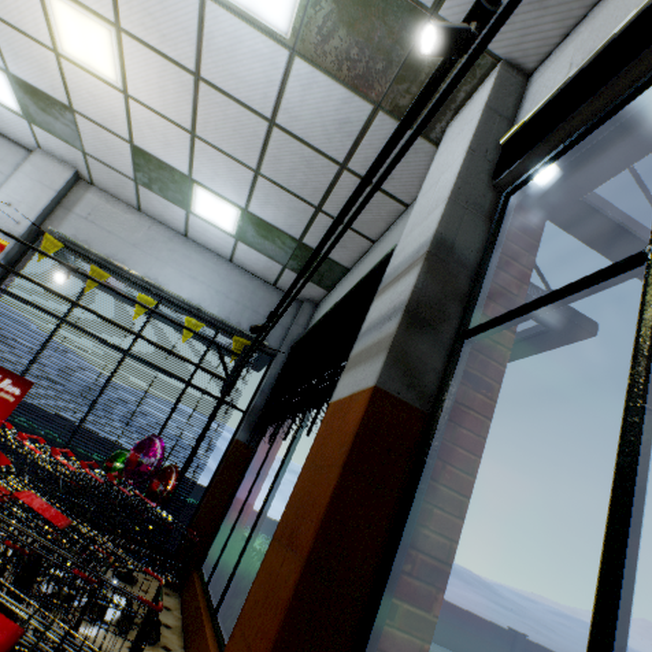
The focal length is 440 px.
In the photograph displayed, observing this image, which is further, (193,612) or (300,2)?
(193,612)

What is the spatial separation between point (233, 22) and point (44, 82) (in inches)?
132

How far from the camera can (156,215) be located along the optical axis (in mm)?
7563

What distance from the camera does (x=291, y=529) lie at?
2.30 metres

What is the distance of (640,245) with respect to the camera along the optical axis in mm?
2924

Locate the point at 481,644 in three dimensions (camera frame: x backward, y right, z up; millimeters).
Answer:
(-15850, 5665, -11676)

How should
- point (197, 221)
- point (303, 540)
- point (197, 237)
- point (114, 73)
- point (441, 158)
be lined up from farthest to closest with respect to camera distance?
point (197, 237) → point (197, 221) → point (114, 73) → point (441, 158) → point (303, 540)

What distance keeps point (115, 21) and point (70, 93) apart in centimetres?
172

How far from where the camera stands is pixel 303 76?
164 inches

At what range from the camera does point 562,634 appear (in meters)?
50.3

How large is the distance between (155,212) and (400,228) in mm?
4639

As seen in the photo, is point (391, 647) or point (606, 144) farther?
point (606, 144)

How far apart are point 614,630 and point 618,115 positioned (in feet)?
7.48

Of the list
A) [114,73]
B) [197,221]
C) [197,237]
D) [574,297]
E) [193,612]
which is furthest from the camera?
[197,237]

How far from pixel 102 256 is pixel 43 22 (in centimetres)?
331

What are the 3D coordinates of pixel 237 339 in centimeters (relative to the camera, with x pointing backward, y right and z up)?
(-731, -150, -23)

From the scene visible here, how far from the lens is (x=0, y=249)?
21.4 feet

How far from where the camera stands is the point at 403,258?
10.1ft

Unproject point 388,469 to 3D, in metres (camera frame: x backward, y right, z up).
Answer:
(-2.16, 0.30, -0.71)

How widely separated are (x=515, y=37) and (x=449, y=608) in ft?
59.0

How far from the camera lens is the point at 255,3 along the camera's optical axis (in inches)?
148

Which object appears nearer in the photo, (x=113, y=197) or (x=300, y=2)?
(x=300, y=2)

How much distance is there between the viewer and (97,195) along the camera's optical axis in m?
7.52
